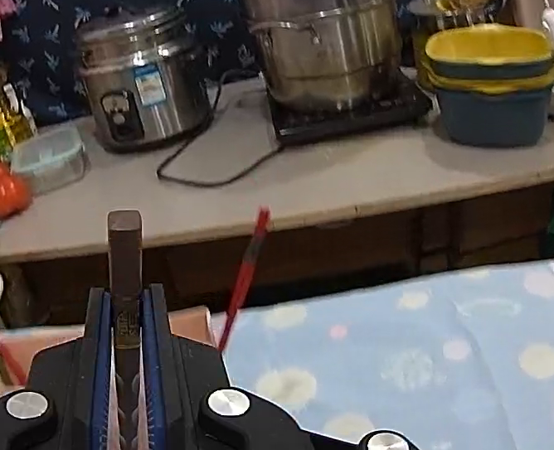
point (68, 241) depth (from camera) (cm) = 73.7
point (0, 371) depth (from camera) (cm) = 36.7
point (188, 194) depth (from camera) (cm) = 80.0
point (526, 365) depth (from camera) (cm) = 44.2
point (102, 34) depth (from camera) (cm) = 87.0
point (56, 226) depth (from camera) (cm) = 78.4
